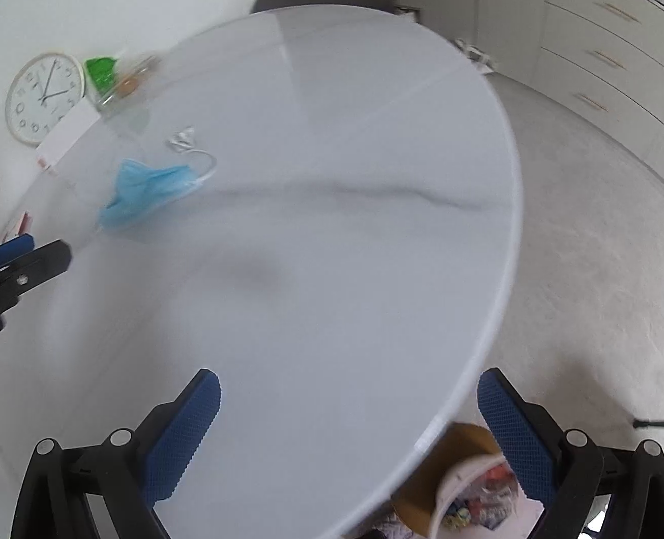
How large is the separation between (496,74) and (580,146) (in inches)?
27.76

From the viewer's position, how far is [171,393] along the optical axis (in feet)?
0.74

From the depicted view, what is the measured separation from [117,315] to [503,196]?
399mm

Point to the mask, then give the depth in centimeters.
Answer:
(145,191), 30.1 centimeters

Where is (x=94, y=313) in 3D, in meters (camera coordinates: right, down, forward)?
(-0.278, 0.046, 0.286)

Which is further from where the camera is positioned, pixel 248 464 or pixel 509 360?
pixel 509 360

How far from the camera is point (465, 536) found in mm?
393

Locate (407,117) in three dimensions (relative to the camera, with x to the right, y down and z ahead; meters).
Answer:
(0.081, -0.169, 0.312)

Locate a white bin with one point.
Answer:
[481, 519]

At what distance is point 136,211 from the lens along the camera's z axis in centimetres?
30.8

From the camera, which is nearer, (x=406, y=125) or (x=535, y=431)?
(x=535, y=431)

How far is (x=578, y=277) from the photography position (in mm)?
886

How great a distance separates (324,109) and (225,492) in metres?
0.40

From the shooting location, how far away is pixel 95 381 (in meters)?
0.25

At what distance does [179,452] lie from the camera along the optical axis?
7.6 cm

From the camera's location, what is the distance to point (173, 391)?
22.6 centimetres

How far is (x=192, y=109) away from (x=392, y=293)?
43.9 cm

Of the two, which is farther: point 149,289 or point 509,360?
point 509,360

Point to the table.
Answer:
(349, 203)

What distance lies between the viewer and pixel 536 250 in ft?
3.17
